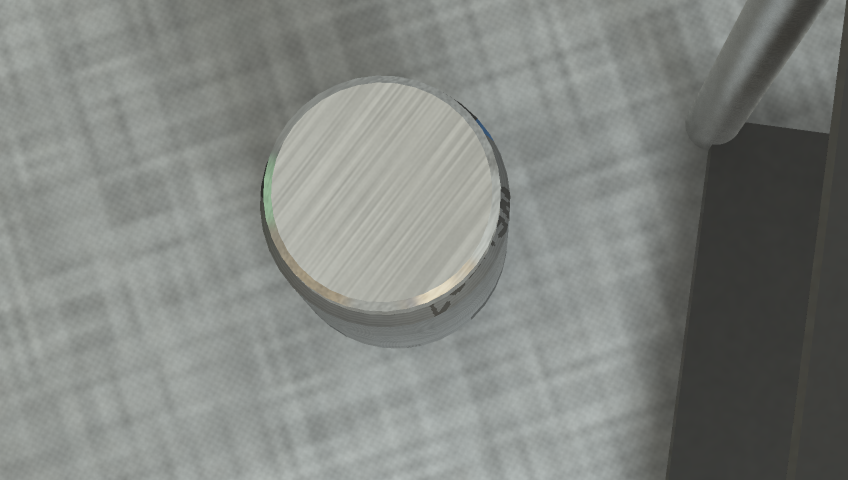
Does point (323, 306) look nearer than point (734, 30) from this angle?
No

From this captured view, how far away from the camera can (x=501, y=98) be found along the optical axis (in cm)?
68.6

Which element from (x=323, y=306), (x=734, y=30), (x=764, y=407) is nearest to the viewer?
(x=734, y=30)

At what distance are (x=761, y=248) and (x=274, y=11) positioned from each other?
0.493 ft

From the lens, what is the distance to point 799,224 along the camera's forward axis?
0.669 metres

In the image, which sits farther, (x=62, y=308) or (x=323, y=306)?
(x=62, y=308)

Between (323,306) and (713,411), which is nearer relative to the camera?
(323,306)

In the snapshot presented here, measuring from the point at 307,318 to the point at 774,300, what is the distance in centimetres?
12.8

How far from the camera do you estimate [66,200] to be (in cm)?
68.6

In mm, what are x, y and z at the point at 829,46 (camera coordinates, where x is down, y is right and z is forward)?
(-54, 113, 686)

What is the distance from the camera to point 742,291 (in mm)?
667

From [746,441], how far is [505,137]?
0.350 ft

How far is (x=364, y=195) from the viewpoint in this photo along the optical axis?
57.5 cm

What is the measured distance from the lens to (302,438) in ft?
2.223

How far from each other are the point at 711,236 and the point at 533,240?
0.162 ft

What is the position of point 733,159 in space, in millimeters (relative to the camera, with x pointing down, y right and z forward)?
(-22, 84, 671)

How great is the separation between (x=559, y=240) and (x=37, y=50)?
15.5cm

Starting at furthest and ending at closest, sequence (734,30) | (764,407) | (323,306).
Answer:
(764,407) > (323,306) > (734,30)

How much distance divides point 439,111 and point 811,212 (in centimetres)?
13.9

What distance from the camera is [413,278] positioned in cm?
57.3

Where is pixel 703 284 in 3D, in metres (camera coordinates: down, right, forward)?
(0.012, 0.076, 0.668)

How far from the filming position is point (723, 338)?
66.6 centimetres

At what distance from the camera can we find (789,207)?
2.197ft
